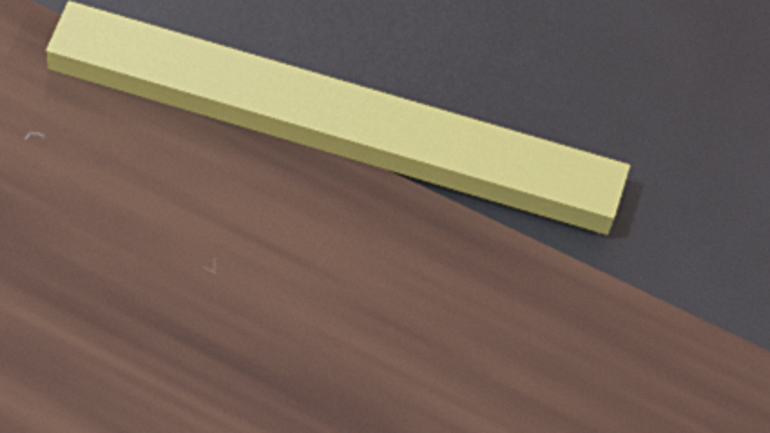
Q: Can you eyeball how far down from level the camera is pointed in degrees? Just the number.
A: 59
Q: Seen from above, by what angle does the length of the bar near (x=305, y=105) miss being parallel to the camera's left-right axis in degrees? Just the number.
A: 17
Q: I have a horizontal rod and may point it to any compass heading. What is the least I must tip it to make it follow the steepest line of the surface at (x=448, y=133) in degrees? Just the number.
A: 0
